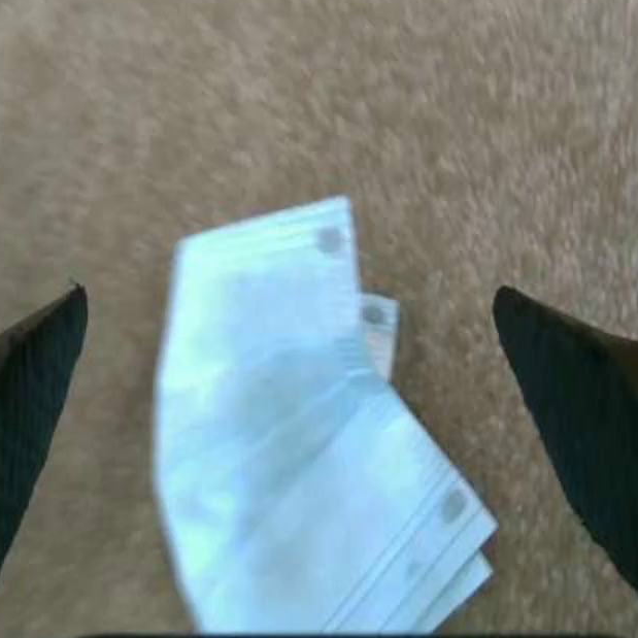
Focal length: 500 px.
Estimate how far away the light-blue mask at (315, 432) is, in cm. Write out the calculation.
Physical size ~ 9.6 cm
Endpoints: (153, 479), (407, 406)
Size in pixels = sqrt((407 - 153)**2 + (479 - 406)**2) = 264 px
Distance = focal length * physical size / size in pixels = 500 * 9.6 / 264 = 18.2 cm
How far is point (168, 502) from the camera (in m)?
0.18
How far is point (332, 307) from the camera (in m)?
0.19
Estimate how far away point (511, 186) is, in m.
0.21
